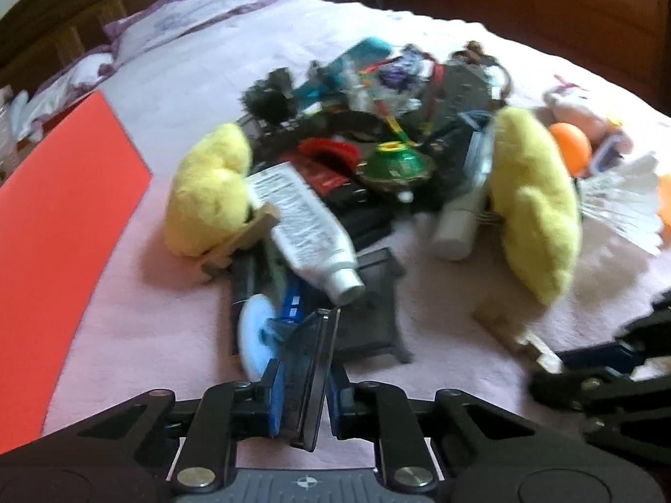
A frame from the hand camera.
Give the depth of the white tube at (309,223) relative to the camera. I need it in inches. Depth: 9 in.
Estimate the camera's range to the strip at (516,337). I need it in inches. The strip at (516,337) sits about 6 in away.
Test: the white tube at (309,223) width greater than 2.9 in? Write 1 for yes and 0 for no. 0
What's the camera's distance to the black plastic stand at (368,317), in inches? It's roughly 7 in from the lens.
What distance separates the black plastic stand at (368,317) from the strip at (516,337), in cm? Best guess: 8 cm.
